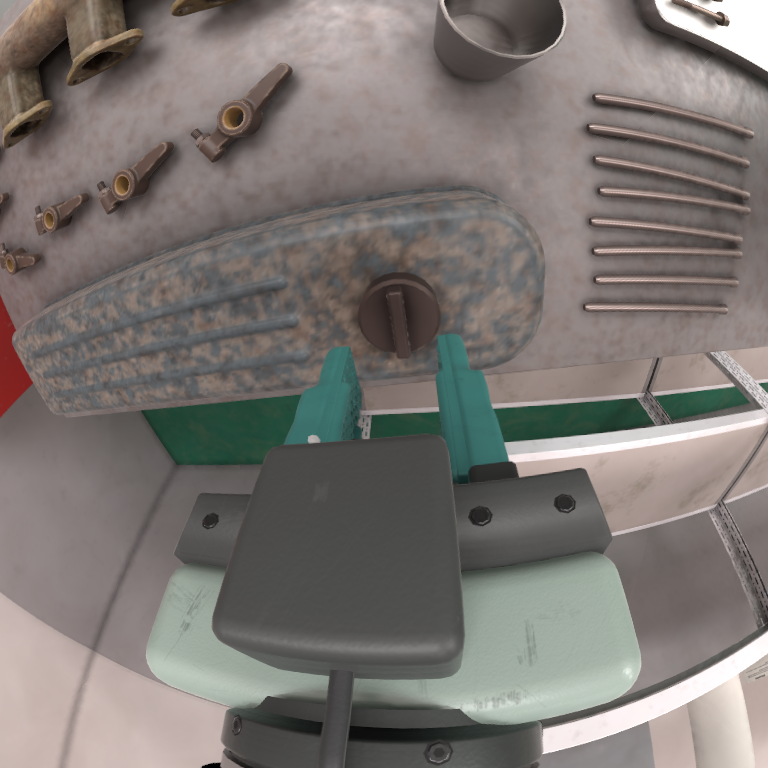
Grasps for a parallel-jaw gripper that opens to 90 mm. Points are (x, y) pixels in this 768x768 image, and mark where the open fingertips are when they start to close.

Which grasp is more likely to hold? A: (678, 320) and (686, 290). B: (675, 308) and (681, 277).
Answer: A

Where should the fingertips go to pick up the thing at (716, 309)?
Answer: [[660, 318], [666, 291]]

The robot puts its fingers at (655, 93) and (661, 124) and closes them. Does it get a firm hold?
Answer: Yes

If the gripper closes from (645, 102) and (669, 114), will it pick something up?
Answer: No

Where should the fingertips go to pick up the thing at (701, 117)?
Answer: [[681, 97], [684, 130]]

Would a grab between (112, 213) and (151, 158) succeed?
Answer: No

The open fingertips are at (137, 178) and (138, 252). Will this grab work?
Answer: No

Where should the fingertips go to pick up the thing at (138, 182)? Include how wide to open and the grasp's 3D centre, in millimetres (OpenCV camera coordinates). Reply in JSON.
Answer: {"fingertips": [[133, 154], [150, 202]], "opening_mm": 49, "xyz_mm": [-207, -176, 217]}

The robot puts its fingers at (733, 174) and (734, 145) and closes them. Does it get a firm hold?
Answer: No

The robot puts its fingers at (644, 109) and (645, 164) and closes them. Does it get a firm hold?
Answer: No

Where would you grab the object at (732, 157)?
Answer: [[677, 126], [677, 160]]

